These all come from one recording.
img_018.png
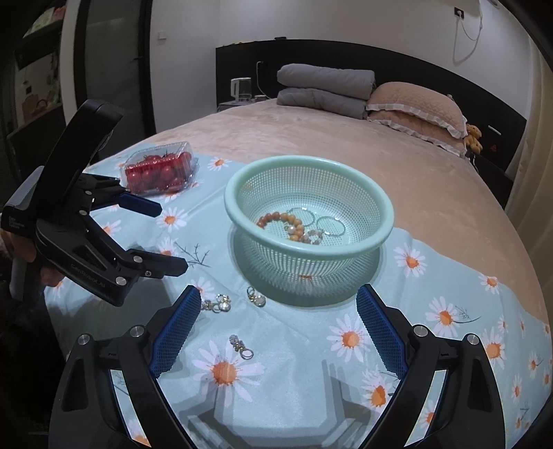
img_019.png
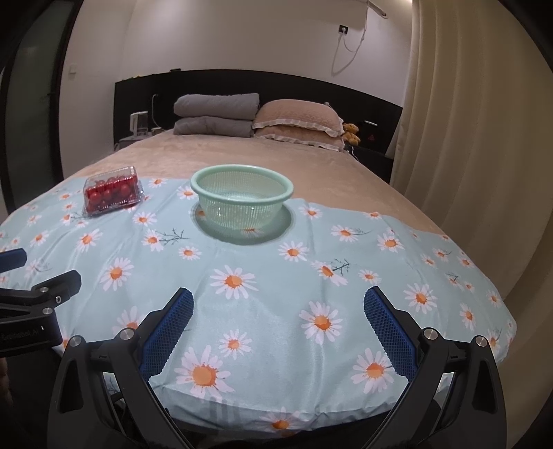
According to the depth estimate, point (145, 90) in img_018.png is 1.302 m from the camera.
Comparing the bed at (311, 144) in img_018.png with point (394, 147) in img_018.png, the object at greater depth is point (394, 147) in img_018.png.
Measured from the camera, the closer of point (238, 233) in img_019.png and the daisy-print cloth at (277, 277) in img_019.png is the daisy-print cloth at (277, 277) in img_019.png.
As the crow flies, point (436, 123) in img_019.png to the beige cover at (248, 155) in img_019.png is 1.302 m.
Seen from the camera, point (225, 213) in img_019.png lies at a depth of 0.367 m.
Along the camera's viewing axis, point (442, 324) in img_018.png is 0.182 m out.
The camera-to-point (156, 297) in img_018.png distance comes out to 0.213 m.
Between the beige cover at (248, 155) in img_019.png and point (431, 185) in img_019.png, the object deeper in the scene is point (431, 185) in img_019.png.
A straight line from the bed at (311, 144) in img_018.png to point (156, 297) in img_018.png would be 0.561 m long.
